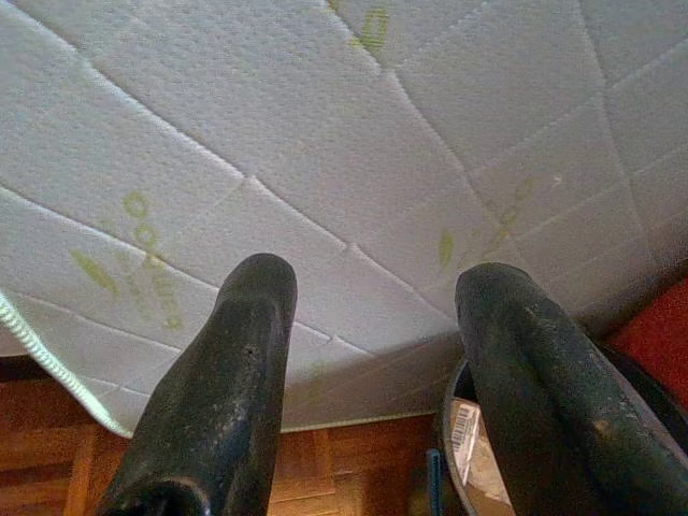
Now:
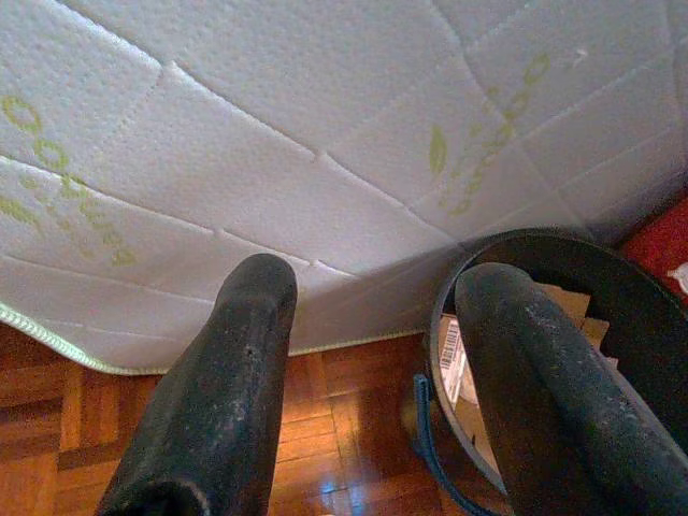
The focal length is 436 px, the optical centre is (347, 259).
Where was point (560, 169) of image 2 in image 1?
[548, 266]
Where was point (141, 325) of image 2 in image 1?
hidden
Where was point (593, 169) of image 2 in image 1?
[577, 267]
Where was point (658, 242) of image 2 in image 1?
[640, 334]
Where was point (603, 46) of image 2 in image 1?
[574, 175]
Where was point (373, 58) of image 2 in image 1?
[399, 178]
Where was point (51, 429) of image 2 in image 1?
[57, 495]
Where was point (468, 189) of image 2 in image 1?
hidden
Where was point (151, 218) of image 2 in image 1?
[205, 290]
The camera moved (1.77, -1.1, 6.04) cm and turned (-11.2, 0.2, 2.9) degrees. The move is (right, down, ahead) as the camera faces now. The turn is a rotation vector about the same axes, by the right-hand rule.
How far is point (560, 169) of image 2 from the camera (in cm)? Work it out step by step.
In image 1: (548, 266)
Lens distortion: small
With the camera's turn undone = (548, 266) rotated by (11.2, -0.2, -2.9) degrees = (548, 170)
Disparity in x = 548 − 560 = -12 px
Pixels from centre = 548 − 347 = 201 px
Depth = (focal length × move right − pixels from centre × move ahead) ÷ disparity = (436 × 1.77 − 201 × 6.04) ÷ (-12) = (771.72 − 1214.04) ÷ (-12) = -442.32 ÷ (-12) = 36.9 cm
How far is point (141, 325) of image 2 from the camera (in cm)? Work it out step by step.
In image 1: hidden, so can't triangulate
Estimated depth ≈ 47.0 cm
